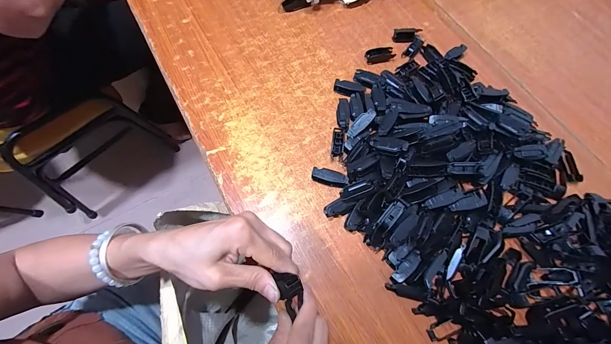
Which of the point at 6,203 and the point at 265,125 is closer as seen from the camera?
the point at 265,125

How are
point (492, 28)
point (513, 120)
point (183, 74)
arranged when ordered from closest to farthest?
point (513, 120) → point (183, 74) → point (492, 28)

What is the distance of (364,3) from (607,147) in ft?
1.493

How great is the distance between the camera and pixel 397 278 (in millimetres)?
312

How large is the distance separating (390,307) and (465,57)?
42.0 centimetres

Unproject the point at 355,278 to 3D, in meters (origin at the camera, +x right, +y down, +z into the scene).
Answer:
(0.060, 0.127, 0.324)

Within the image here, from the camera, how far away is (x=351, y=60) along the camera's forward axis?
0.452 meters

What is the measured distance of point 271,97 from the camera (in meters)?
0.417

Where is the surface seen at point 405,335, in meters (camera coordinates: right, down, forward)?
(0.111, 0.181, 0.301)

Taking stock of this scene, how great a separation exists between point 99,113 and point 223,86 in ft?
1.667

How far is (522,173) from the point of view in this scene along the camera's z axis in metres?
0.367

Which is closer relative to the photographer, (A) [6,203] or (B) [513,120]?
(B) [513,120]

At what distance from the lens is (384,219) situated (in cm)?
30.8

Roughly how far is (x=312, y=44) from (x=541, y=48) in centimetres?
41.0

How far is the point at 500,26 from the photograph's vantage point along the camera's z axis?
1.630 feet

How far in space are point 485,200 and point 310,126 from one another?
0.806ft

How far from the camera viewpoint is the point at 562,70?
1.518 ft

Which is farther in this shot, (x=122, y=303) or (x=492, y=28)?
(x=492, y=28)

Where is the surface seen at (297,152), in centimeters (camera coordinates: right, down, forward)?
(-1.1, -2.7, 38.4)

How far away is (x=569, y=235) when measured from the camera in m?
0.329

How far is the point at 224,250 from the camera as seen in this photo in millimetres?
213

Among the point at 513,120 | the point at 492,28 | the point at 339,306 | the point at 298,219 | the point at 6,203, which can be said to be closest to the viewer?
the point at 339,306

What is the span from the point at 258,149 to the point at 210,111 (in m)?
0.096
